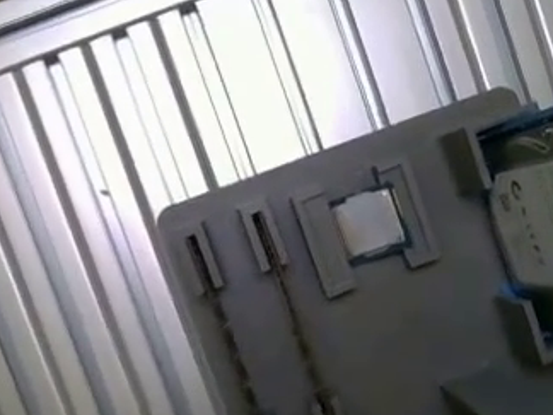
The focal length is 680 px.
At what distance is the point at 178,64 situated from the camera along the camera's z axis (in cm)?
37.5

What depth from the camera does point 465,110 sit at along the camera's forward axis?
1.243 ft

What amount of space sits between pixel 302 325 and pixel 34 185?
0.167 metres

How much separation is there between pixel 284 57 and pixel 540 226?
6.30 inches

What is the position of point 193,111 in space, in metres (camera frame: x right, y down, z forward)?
(-0.046, -0.052, 0.375)

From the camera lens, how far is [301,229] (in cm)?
36.3

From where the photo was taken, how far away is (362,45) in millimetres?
382

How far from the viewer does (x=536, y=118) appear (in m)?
0.302

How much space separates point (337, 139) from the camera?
1.243 ft

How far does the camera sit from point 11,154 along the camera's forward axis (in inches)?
14.52

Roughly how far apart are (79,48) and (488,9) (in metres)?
0.225

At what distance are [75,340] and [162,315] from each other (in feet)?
0.168

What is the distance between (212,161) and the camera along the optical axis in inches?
14.75

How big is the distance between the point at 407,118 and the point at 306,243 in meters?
0.088

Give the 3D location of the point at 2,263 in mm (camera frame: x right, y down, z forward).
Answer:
(-153, 31, 366)

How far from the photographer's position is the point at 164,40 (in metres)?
0.375

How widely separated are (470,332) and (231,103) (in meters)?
0.182

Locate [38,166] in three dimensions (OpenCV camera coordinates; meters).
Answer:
(-0.132, -0.023, 0.369)
